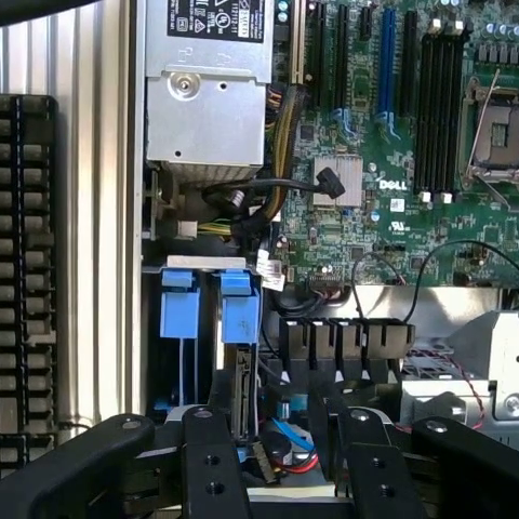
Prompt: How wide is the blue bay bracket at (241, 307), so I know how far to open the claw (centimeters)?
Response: about 2.2 cm

